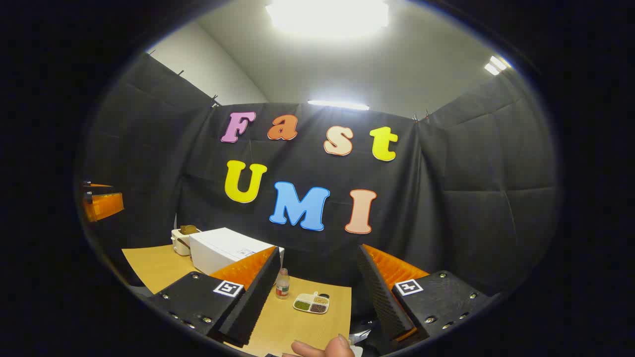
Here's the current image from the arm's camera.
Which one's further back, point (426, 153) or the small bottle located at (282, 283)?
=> Point (426, 153)
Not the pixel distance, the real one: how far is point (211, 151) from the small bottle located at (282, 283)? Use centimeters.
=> 117.0 cm
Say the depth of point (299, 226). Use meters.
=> 0.938 m
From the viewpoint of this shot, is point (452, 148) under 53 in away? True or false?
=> True
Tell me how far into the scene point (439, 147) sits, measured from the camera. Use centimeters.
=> 72.8 cm
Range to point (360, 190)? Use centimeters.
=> 95.6 cm
